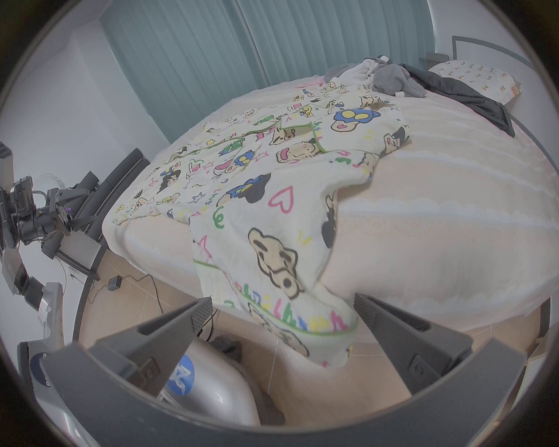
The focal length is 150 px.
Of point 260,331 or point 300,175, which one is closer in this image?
point 300,175

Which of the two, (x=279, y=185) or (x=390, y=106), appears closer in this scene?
(x=279, y=185)

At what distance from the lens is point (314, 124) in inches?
6.11

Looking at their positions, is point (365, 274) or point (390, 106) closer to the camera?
point (365, 274)

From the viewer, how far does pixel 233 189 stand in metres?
0.148

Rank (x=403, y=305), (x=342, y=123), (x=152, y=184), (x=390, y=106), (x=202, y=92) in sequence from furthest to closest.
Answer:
(x=202, y=92) > (x=152, y=184) > (x=390, y=106) > (x=342, y=123) > (x=403, y=305)

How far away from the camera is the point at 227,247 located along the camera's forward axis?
0.118m

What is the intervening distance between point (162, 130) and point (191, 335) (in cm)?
265.5

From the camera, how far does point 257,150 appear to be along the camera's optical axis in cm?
20.3

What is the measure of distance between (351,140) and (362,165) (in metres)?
0.039

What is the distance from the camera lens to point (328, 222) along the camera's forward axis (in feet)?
0.327

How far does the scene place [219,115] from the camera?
2.149 feet

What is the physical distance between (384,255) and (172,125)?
8.320ft

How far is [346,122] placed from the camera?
132 mm

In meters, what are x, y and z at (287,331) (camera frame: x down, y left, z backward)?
(0.066, -0.005, -0.080)

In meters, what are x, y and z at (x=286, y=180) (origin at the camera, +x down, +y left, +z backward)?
(-0.033, -0.005, -0.113)

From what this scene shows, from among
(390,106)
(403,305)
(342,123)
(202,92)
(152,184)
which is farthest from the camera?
(202,92)

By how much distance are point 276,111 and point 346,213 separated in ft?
1.179

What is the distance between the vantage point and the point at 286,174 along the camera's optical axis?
116 millimetres

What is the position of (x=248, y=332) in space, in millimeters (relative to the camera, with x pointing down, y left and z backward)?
(374, 107, -444)

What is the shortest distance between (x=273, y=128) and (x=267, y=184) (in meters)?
0.184

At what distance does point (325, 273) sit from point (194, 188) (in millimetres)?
196

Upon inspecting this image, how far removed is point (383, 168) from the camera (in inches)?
4.71
